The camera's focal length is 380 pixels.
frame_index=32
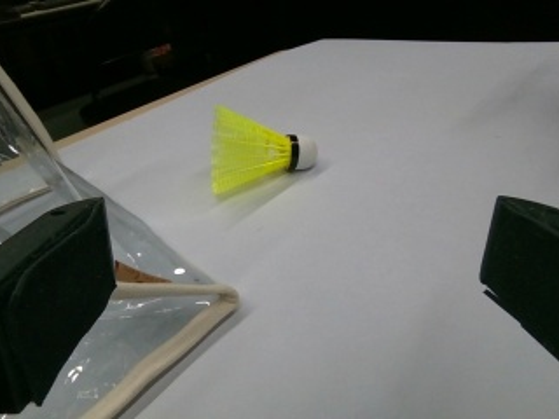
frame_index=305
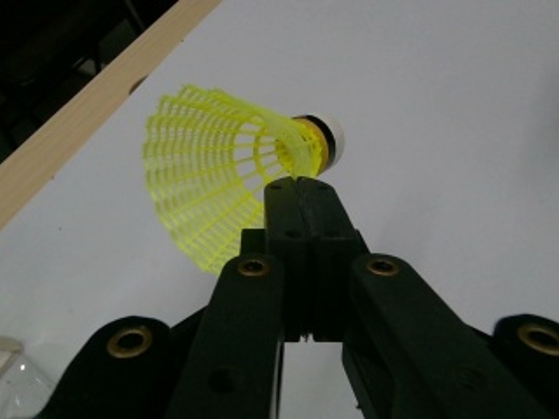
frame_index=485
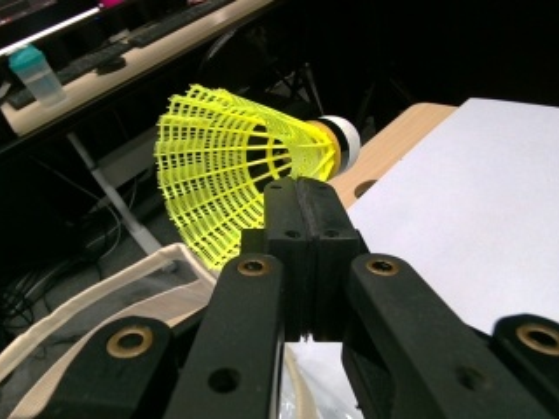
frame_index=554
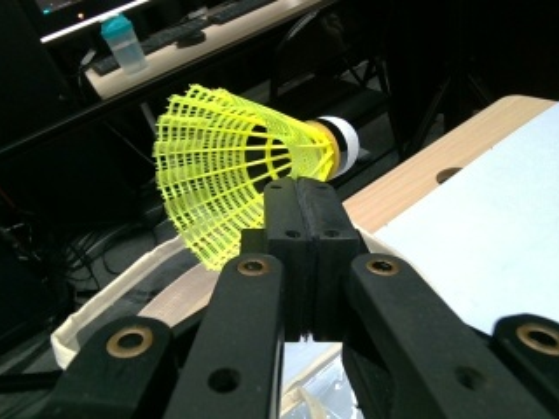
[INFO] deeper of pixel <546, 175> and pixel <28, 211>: pixel <28, 211>
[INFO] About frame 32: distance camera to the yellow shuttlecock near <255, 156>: 267 mm
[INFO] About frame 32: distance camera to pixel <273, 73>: 531 mm
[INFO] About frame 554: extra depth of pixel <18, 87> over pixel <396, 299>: 1270 mm
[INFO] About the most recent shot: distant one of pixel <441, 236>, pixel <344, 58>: pixel <344, 58>
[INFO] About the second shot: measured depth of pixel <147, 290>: 250 mm
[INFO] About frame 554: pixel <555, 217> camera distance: 419 mm
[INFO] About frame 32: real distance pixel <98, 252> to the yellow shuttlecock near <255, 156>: 192 mm
